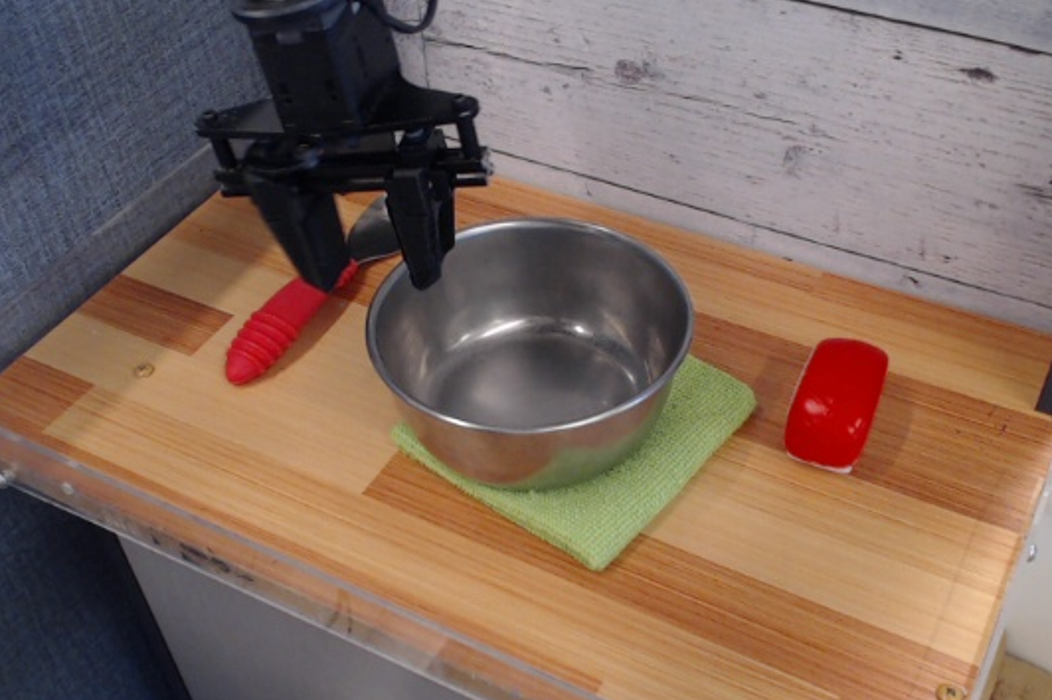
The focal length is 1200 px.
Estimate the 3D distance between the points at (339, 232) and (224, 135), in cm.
5.9
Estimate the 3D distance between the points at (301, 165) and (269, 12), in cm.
6.7
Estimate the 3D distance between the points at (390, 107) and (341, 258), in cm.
7.5
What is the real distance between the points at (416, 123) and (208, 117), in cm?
8.1
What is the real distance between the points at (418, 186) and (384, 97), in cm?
3.4
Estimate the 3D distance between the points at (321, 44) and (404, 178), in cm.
5.0
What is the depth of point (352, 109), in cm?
39.0
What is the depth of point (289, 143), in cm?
42.4
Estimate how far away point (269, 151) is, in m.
0.42
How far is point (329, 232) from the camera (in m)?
0.45
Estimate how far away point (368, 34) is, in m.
0.40
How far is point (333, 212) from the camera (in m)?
0.45
